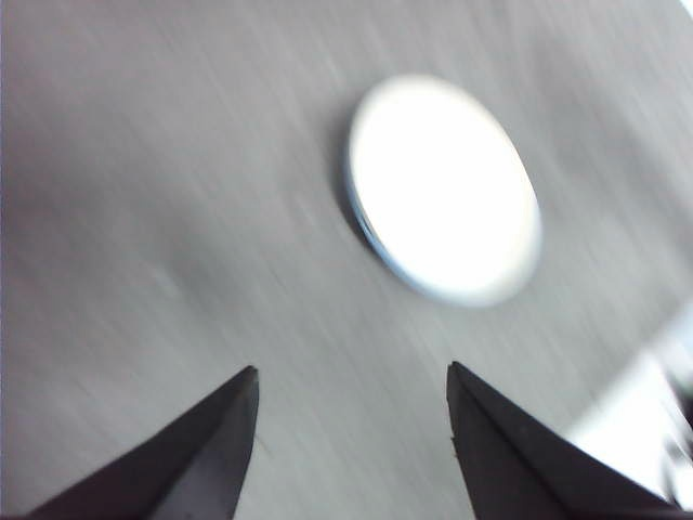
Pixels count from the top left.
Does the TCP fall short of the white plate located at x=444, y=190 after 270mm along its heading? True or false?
True

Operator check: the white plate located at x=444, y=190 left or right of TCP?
Right

